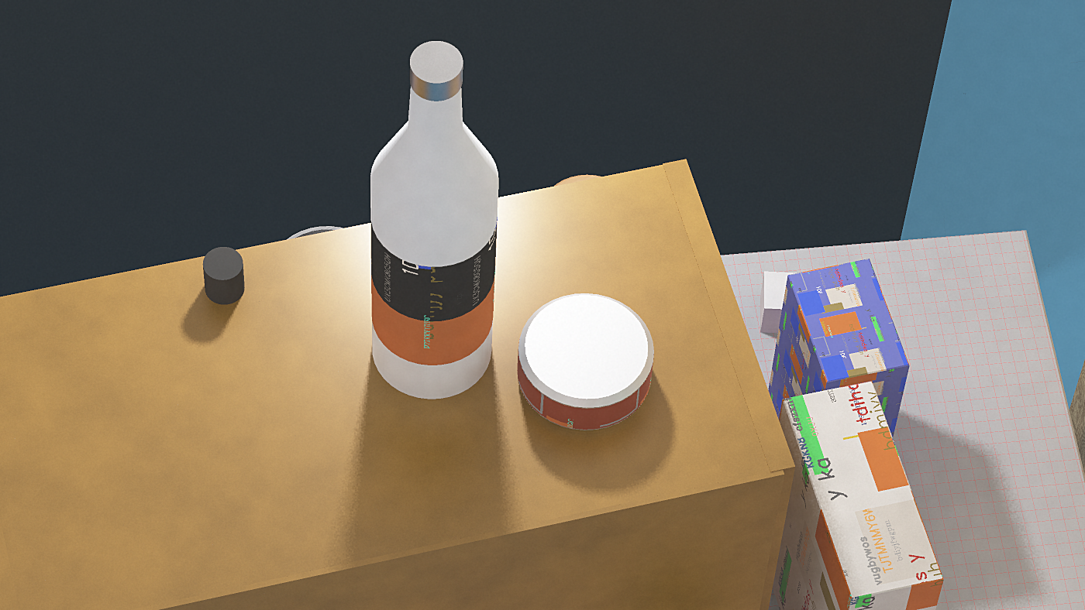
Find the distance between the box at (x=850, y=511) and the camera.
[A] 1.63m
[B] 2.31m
B
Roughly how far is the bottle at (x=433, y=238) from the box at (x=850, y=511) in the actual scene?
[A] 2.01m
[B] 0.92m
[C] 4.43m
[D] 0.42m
D
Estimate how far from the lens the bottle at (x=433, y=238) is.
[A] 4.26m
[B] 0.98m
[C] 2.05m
C
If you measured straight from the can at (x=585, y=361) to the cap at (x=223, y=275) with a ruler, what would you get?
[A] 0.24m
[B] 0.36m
A
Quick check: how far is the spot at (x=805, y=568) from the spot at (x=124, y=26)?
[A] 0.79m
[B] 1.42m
A
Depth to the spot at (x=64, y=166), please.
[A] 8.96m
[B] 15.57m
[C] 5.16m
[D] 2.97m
D
